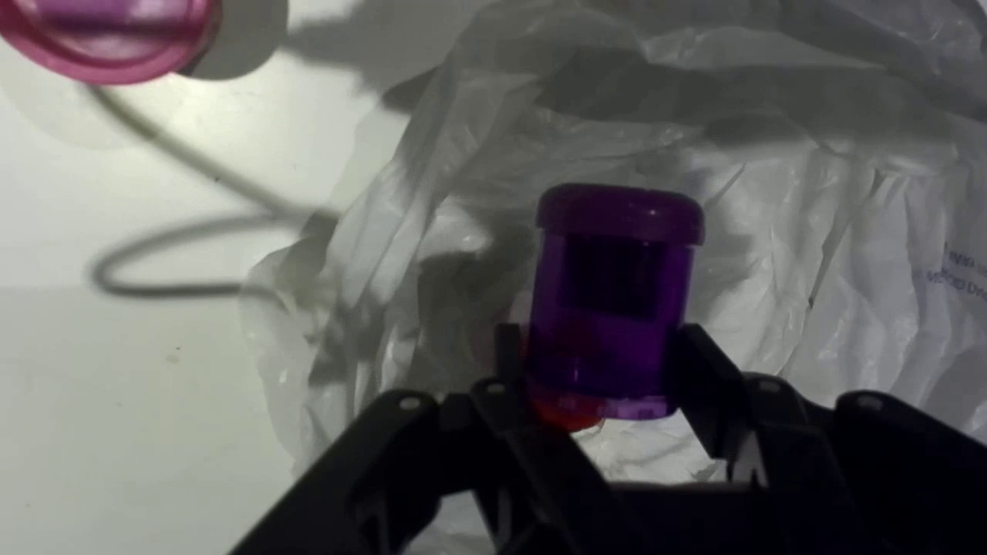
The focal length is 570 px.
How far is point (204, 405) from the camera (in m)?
0.228
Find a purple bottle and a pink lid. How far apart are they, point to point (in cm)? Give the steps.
Purple bottle: pixel (609, 308), depth: about 14.4 cm
Pink lid: pixel (107, 39), depth: about 13.4 cm
Offset in the image plane: about 13.7 cm
Depth offset = 14.4 - 13.4 = 1.0 cm
Total distance = sqrt(offset in the image plane^2 + depth offset^2) = sqrt(13.7^2 + 1.0^2) = 13.7 cm
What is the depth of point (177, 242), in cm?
20.5
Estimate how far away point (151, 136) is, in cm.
19.1
